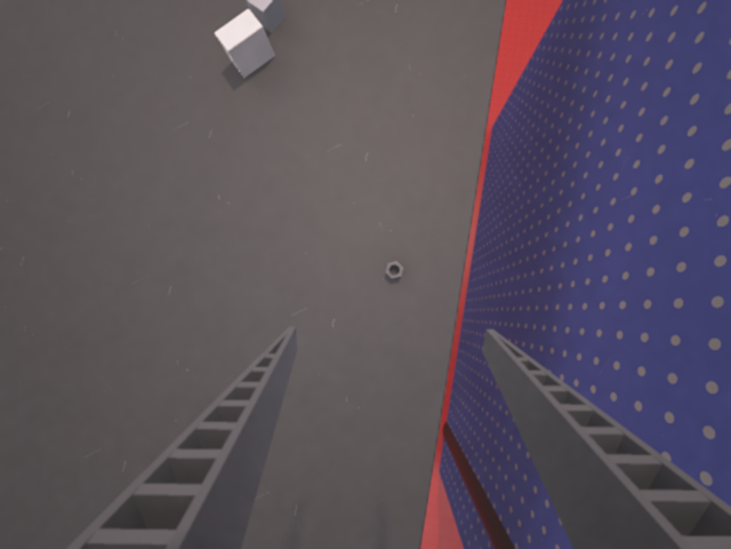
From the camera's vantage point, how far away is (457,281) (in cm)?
37.2

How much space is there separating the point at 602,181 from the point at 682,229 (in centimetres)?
16.7

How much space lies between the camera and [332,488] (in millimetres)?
354

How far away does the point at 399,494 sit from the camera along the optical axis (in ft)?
1.141

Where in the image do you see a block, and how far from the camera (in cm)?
(246, 42), 38.8 cm

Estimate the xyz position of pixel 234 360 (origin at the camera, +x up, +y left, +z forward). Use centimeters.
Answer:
(-10.6, 16.1, 38.0)

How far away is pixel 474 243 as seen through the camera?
1127 mm

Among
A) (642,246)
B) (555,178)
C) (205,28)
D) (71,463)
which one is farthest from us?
(555,178)

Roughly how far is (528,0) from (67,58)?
1.551 m

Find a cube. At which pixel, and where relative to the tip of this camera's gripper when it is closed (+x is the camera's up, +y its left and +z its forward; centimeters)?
(267, 13), offset (37.0, 13.9, 29.2)

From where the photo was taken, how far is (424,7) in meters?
0.421

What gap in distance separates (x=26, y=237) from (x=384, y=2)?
58.5 cm

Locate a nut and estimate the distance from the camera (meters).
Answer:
(394, 264), 0.371 meters

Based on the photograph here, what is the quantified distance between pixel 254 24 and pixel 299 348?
0.404 metres

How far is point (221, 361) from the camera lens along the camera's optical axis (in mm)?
381

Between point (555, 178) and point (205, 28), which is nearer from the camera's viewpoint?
point (205, 28)

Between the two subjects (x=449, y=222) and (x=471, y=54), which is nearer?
(x=449, y=222)

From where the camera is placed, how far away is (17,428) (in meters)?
0.389

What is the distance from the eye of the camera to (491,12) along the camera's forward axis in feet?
1.354

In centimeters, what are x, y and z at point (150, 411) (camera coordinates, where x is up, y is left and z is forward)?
(-16.8, 26.5, 38.0)
